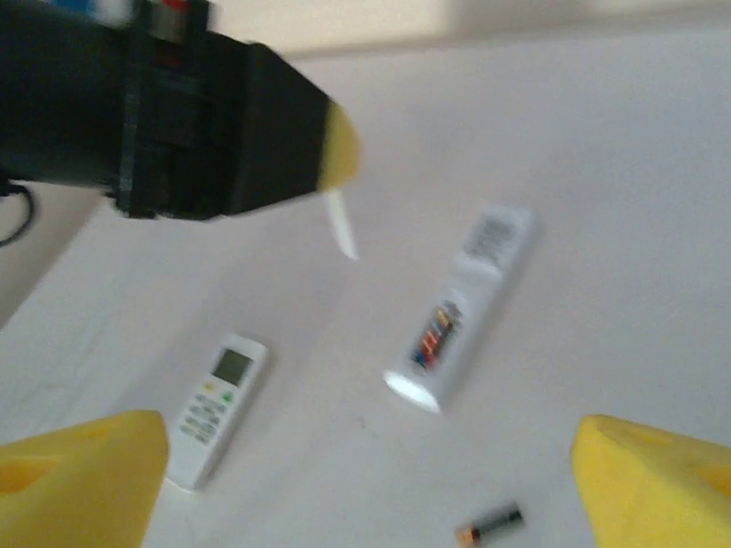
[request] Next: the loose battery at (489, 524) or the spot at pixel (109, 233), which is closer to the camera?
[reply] The loose battery at (489, 524) is closer to the camera.
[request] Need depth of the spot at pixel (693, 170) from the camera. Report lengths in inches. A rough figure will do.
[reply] About 14 in from the camera.
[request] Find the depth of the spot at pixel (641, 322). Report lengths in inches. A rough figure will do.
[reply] 12 in from the camera.
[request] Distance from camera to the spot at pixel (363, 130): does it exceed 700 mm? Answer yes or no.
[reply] no
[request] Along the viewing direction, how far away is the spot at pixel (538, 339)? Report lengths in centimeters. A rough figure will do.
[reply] Looks like 33 cm.
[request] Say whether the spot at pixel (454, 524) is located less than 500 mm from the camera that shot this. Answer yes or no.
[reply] yes
